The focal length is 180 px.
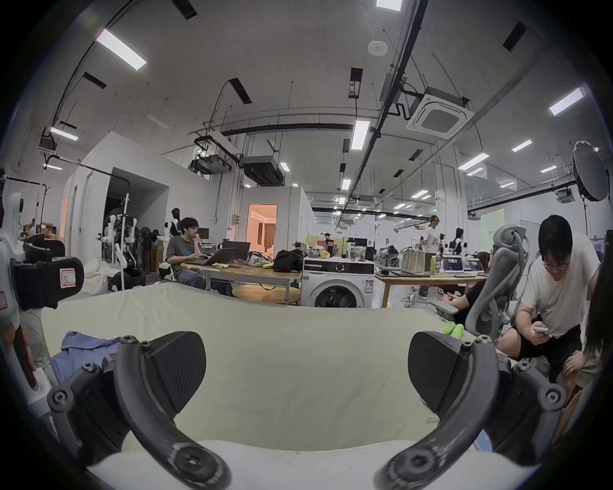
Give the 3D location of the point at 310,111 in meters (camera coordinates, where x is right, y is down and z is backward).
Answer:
(0.129, -4.186, -4.662)

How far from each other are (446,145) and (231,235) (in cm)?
782.8

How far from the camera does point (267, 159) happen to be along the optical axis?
5.040m

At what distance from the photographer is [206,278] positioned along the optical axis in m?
1.516

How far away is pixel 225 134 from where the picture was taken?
150.17 inches

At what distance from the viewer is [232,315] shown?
832 mm

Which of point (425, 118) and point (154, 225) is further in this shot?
point (154, 225)

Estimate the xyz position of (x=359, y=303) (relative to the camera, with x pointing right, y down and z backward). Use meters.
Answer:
(0.437, 0.478, -1.410)

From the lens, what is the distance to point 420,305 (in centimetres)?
275.7

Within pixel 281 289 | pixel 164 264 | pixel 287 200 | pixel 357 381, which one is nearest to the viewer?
pixel 357 381

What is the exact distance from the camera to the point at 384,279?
1346 millimetres

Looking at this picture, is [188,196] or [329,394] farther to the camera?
[188,196]

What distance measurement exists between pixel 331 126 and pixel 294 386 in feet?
14.426

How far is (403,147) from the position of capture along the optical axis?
6.099m

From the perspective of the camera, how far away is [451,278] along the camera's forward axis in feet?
4.136

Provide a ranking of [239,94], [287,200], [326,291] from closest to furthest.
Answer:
[326,291], [239,94], [287,200]

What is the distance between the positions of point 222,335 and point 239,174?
676.0 cm

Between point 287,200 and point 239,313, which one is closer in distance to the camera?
point 239,313

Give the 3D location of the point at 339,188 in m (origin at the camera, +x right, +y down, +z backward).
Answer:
(1.623, -2.806, -8.504)

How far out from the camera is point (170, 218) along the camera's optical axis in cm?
408.8

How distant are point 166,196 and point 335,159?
6.926 m

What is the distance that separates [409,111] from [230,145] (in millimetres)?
4226

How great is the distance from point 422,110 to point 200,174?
6.840 meters
